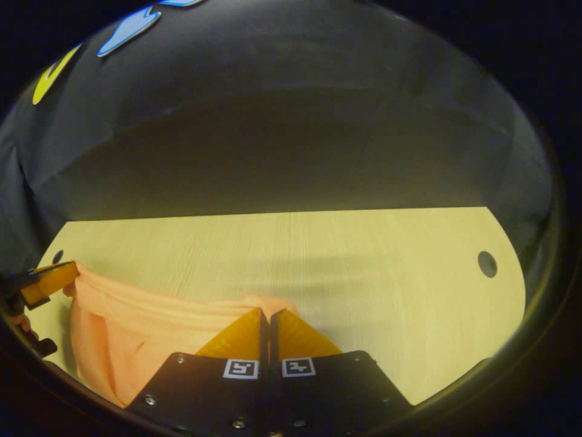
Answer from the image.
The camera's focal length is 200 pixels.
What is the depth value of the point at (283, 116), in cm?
17.5cm
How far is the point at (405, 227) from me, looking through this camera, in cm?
26.3cm
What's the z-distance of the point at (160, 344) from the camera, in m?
0.130m
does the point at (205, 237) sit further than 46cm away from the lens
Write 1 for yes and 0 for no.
0
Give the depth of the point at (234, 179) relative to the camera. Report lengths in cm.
24.2cm
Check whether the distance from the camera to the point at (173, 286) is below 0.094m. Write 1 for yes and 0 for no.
0
